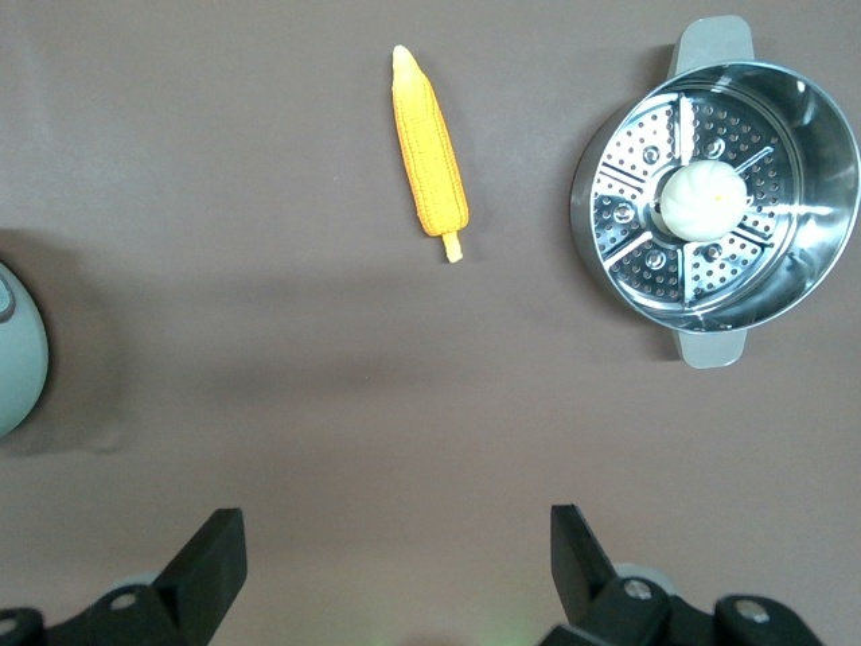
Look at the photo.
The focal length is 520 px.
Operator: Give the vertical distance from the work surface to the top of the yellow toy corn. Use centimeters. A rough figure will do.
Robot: Approx. 4 cm.
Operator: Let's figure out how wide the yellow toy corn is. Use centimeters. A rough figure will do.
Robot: Approx. 5 cm.
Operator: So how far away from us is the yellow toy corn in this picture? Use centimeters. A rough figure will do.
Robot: Approx. 49 cm.
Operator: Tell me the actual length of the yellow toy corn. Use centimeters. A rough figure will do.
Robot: Approx. 21 cm.
